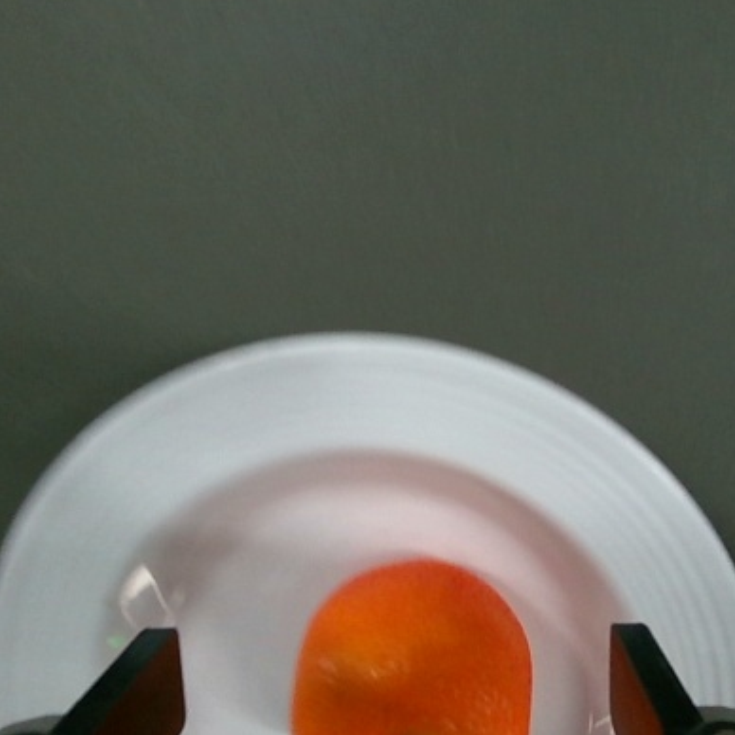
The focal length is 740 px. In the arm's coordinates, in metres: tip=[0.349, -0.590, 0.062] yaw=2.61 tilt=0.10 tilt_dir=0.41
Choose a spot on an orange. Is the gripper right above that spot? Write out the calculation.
Orange: at (410, 692)
Going straight down, the gripper lands at: (402, 658)
Gap right in the picture ≈ 0.002 m
Gap up in the picture ≈ -0.007 m
Picture right, in the arm's axes = (cos(yaw), sin(yaw)) = (cos(2.61), sin(2.61)) = (-0.862, 0.507)
Picture up, in the arm's axes = (-sin(yaw), cos(yaw)) = (-0.507, -0.862)
Move = gap right × picture right + gap up × picture up = 0.002 × (-0.862, 0.507) + (-0.007) × (-0.507, -0.862) = (0.002, 0.007) m
New position = tip + move = (0.349, -0.590) + (0.002, 0.007) = (0.351, -0.583) m
Distance to move = √(0.002² + 0.007²) = 0.007 m
Lined up (within 0.02 m)? 0.007 < 0.02, so yes
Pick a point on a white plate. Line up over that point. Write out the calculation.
White plate: at (362, 389)
Going straight down, the gripper lands at: (402, 658)
Gap right in the picture ≈ -0.013 m
Gap up in the picture ≈ 0.058 m
Picture right, in the arm's axes = (cos(yaw), sin(yaw)) = (cos(2.61), sin(2.61)) = (-0.862, 0.507)
Picture up, in the arm's axes = (-sin(yaw), cos(yaw)) = (-0.507, -0.862)
Move = gap right × picture right + gap up × picture up = -0.013 × (-0.862, 0.507) + 0.058 × (-0.507, -0.862) = (-0.018, -0.057) m
New position = tip + move = (0.349, -0.590) + (-0.018, -0.057) = (0.331, -0.647) m
Distance to move = √((-0.018)² + (-0.057)²) = 0.060 m
Lined up before the move (within 0.02 m)? 0.060 ≥ 0.02, so no
